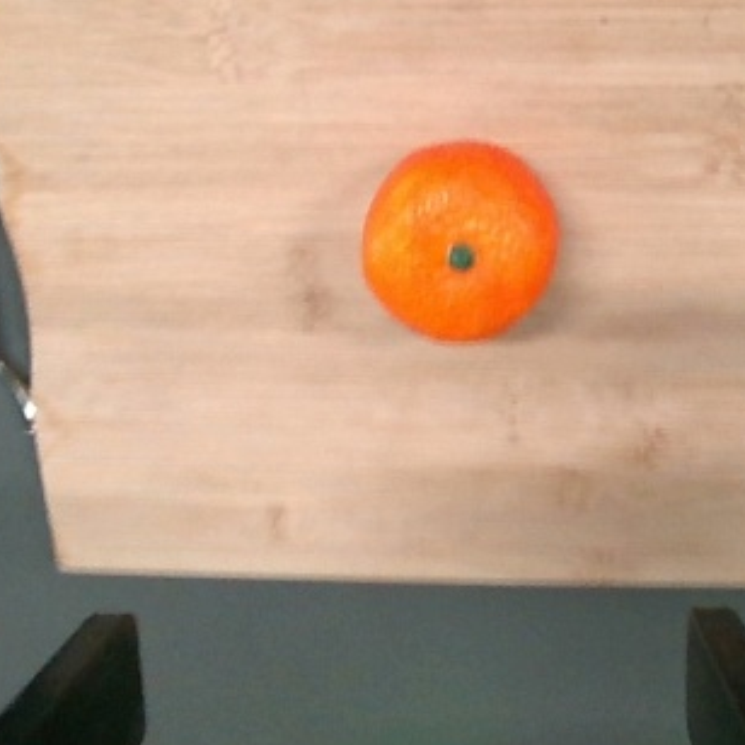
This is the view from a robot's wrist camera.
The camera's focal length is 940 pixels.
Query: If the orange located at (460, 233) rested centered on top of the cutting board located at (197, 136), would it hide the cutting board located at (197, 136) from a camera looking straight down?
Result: no
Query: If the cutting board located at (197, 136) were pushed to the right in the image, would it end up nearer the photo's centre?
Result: yes
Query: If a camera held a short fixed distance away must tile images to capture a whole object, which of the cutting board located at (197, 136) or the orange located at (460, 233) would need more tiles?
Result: the cutting board
